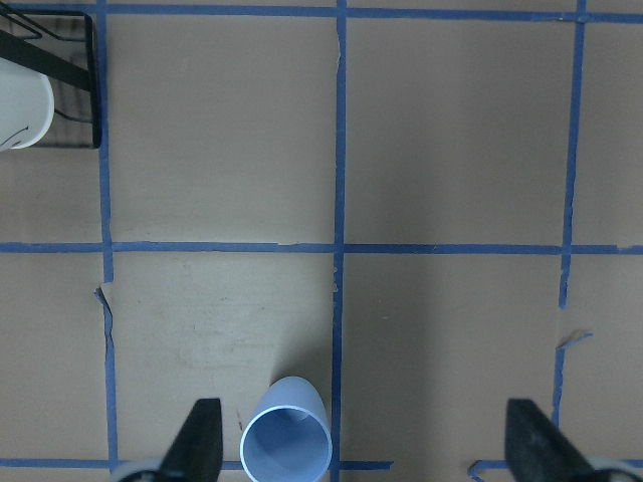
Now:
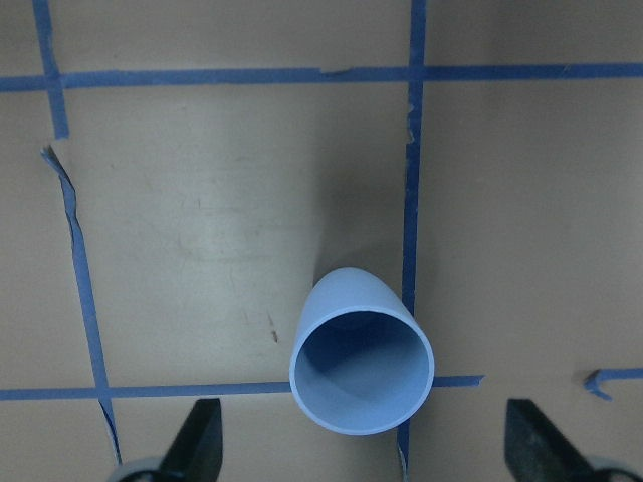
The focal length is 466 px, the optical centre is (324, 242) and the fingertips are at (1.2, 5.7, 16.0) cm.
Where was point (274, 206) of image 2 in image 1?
[244, 331]
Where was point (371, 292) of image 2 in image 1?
[300, 395]
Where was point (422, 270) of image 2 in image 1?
[345, 380]
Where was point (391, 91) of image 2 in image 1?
[322, 259]
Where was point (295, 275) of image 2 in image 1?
[256, 381]
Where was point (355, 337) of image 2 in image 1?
[290, 428]
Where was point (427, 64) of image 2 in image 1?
[345, 242]
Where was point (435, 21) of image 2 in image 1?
[350, 215]
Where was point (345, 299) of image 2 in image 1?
[281, 398]
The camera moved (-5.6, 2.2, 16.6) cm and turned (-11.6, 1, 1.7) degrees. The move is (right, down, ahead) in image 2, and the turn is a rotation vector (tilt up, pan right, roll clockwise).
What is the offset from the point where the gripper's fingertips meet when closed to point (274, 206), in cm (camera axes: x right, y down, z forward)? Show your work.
Same point in image 1: (244, 331)
Lens distortion: small
Corrected for the turn = (244, 331) rotated by (11.6, -1, -1.7) degrees = (238, 238)
Shift in x = 238 - 274 = -36 px
Pixels from centre = 238 - 324 = -86 px
Depth = (focal length * move right - pixels from centre * move ahead) / shift = (466 * (-5.6) - (-86) * 16.6) / (-36) = (-2609.6 - (-1427.6)) / (-36) = -1182 / (-36) = 32.8 cm
Right of the camera = (x - centre x) * depth / focal length = (274 - 324) * 32.8 / 466 = -3.5 cm
Down from the camera = (y - centre y) * depth / focal length = (206 - 242) * 32.8 / 466 = -2.5 cm
Offset = (right, down, depth) - fingertips = (-3.5, -2.5, 32.8) - (1.2, 5.7, 16.0) = (-4.7, -8.2, 16.8) cm
Between the fingers? no
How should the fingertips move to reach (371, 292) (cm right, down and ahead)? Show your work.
Same point in image 1: (300, 395)
Lens distortion: small
Corrected for the turn = (300, 395) rotated by (11.6, -1, -1.7) degrees = (296, 297)
Shift in x = 296 - 371 = -75 px
Pixels from centre = 296 - 324 = -28 px
Depth = (focal length * move right - pixels from centre * move ahead) / shift = (466 * (-5.6) - (-28) * 16.6) / (-75) = (-2609.6 - (-464.8)) / (-75) = -2144.8 / (-75) = 28.6 cm
Right of the camera = (x - centre x) * depth / focal length = (371 - 324) * 28.6 / 466 = 2.9 cm
Down from the camera = (y - centre y) * depth / focal length = (292 - 242) * 28.6 / 466 = 3.1 cm
Offset = (right, down, depth) - fingertips = (2.9, 3.1, 28.6) - (1.2, 5.7, 16.0) = (1.7, -2.6, 12.6) cm
Between the fingers? no
